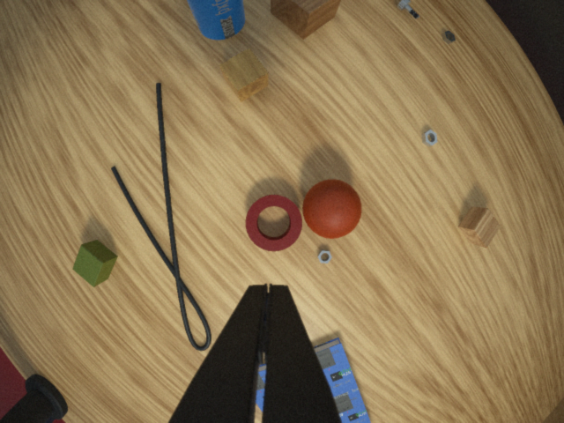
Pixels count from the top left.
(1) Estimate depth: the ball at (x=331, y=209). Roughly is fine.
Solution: 225mm
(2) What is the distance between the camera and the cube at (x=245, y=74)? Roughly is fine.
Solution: 233mm
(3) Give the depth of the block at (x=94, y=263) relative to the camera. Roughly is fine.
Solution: 239mm
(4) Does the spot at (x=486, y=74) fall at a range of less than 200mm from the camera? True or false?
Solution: false
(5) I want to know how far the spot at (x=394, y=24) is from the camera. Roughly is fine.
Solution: 267mm
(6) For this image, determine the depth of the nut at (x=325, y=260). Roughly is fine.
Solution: 279mm
